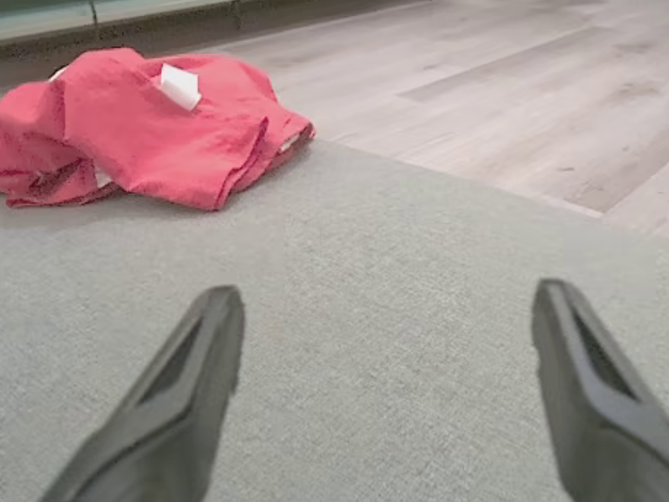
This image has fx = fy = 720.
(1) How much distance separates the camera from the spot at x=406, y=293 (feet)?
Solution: 1.1
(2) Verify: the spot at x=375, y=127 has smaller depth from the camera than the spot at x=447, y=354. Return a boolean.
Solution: false
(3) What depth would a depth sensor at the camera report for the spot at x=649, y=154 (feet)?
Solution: 4.9
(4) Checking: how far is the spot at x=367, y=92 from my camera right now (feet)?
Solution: 6.3
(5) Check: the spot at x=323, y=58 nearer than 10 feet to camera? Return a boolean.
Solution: true
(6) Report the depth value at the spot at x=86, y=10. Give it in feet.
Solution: 6.6
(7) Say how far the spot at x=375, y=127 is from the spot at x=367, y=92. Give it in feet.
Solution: 0.9
